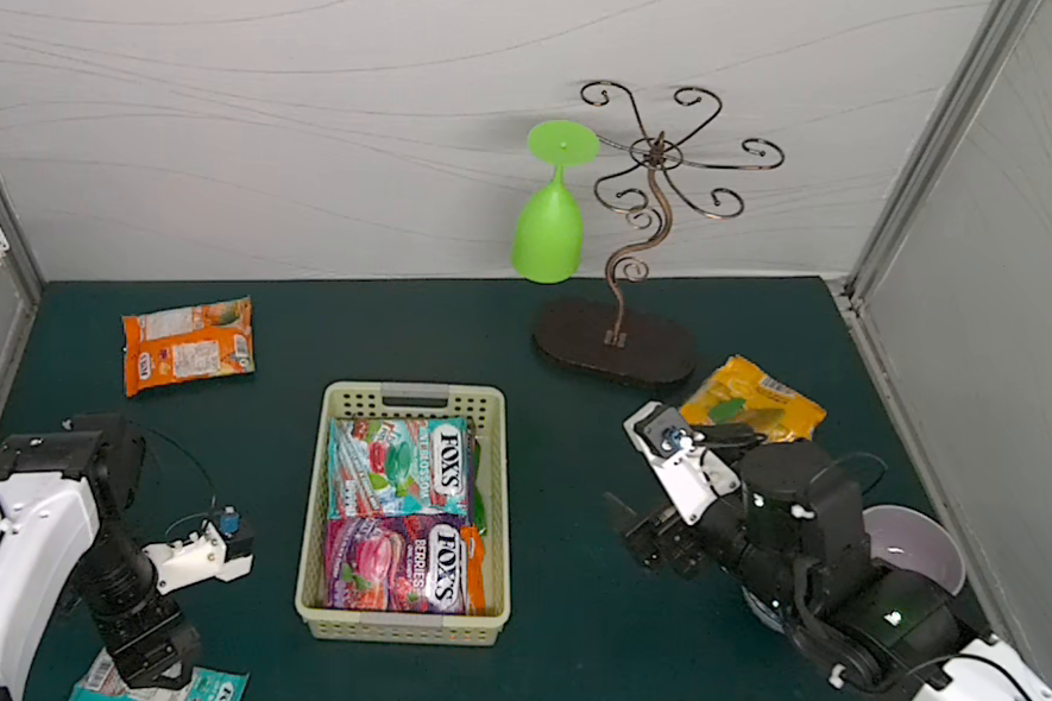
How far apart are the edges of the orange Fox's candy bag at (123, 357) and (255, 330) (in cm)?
17.4
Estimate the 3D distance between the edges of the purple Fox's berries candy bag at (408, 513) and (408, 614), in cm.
10.8
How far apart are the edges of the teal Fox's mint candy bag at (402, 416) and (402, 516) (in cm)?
12.0
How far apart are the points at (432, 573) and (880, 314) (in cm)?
81.3
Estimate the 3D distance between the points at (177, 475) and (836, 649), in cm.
57.3
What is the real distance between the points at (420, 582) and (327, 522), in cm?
12.5
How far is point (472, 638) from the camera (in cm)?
89.3
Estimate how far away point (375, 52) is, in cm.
98.7
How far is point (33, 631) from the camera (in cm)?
51.1
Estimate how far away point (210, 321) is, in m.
1.174
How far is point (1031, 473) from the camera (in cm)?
86.1
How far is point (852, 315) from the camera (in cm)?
125.6
